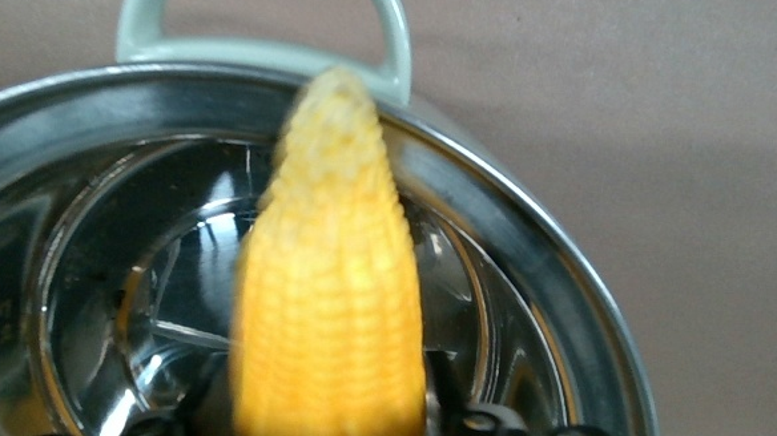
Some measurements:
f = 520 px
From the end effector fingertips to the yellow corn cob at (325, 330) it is 2.0 in.
